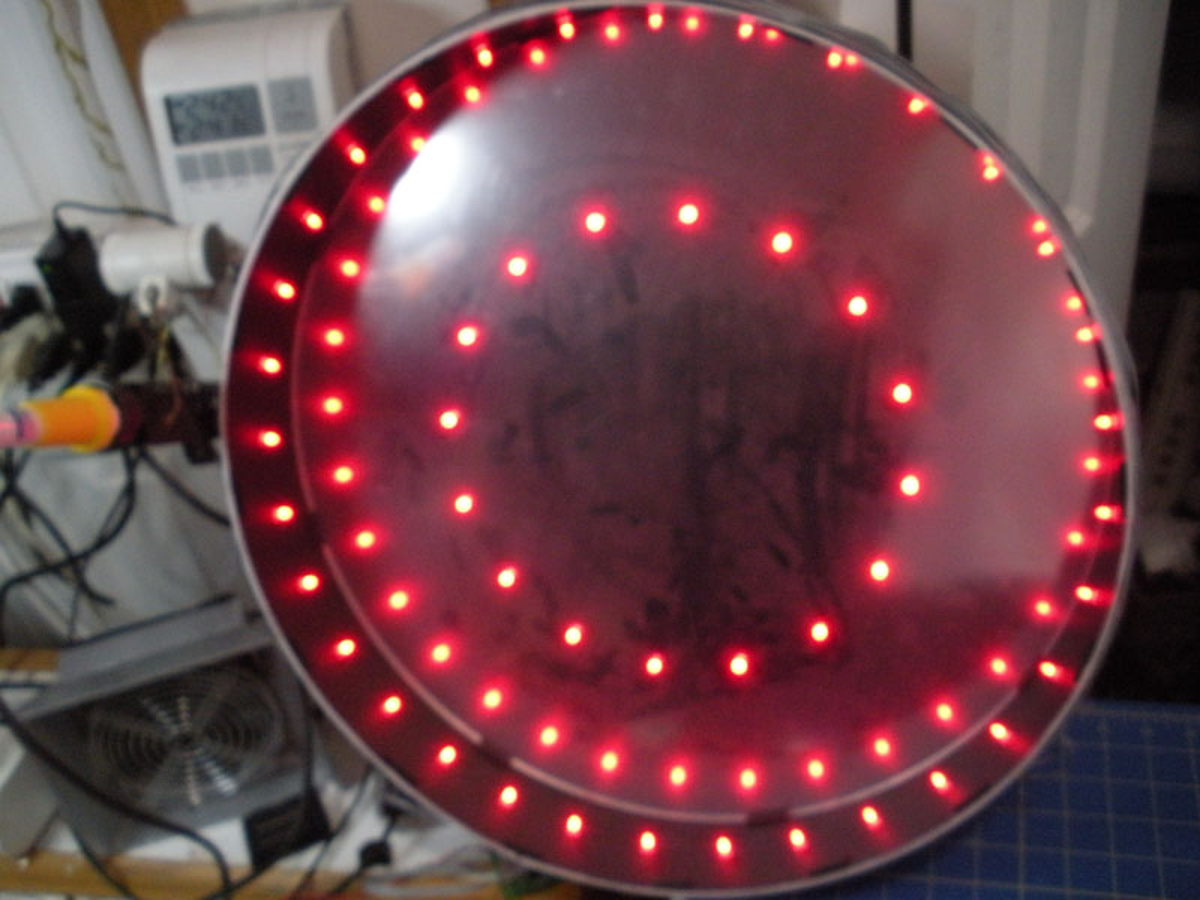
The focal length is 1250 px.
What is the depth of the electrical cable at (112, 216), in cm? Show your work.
Opposite edges: (50, 215), (170, 216)
Actual size ≈ 8.1 cm
Size in the image = √((170 − 50)² + (216 − 215)²) = 120 px
Depth = focal length × actual size ÷ size in the image = 1250 × 8.1 ÷ 120 = 84.4 cm
